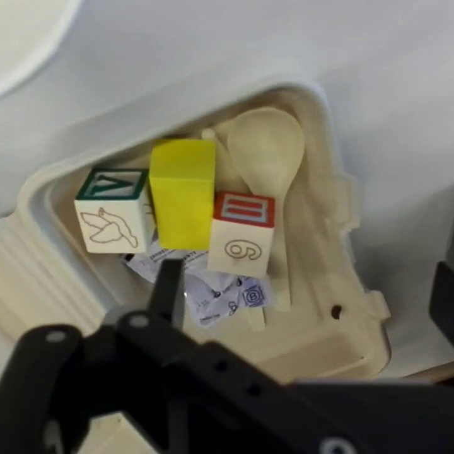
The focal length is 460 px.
Prompt: Which way do you tap the yellow block near <183, 195>, right or left in this view, to open the gap between it and the wooden spoon near <266, 152>?
Response: left

Prompt: Tracing a straight line with your finger from the wooden spoon near <266, 152> toward the yellow block near <183, 195>, do you move right or left?
Response: left

